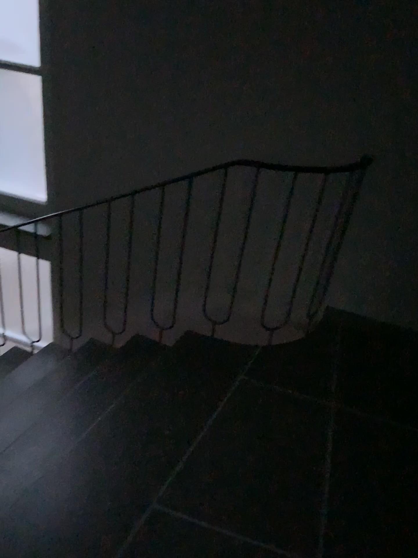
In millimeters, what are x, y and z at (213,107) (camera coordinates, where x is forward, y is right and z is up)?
(2307, 26, 827)

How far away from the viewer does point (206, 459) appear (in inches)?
65.7

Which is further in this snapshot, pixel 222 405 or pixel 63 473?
pixel 222 405

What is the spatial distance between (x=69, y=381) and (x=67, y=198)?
116cm

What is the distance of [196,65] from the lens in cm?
225

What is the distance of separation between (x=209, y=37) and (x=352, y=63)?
2.20 feet

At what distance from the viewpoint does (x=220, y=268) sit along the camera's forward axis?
263cm

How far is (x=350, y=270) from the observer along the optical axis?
2.45 meters

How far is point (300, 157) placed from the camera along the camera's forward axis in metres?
2.27

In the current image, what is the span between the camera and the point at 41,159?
3088 mm

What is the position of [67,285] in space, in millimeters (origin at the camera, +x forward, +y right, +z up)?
(3176, -965, -86)

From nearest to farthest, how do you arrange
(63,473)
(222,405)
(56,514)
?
(56,514) → (63,473) → (222,405)

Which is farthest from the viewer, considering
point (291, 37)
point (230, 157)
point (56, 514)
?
point (230, 157)

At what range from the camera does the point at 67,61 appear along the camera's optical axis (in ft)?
8.11

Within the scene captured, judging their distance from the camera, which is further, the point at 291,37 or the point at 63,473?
the point at 291,37

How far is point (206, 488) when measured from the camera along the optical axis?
1.57m

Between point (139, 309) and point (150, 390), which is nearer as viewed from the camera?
point (150, 390)

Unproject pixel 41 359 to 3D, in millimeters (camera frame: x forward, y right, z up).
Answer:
(2705, -975, -506)

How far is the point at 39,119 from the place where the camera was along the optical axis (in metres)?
3.01

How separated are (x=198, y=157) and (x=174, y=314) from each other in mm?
862

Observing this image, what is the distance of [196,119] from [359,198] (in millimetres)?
909

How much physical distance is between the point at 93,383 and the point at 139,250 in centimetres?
88

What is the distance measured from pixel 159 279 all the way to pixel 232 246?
58 centimetres
